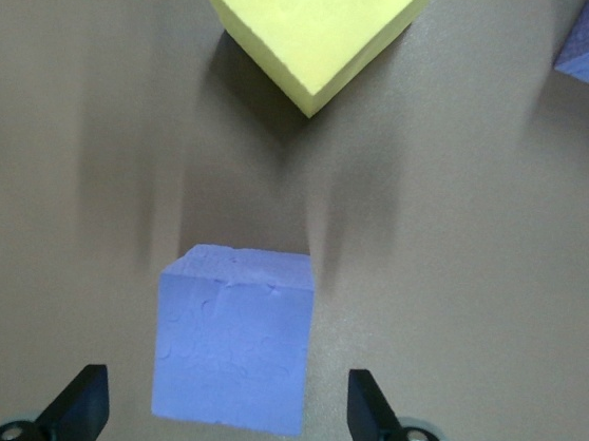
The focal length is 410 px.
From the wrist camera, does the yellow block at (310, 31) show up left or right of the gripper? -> Right
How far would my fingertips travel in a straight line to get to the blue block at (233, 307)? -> Around 3.8 cm
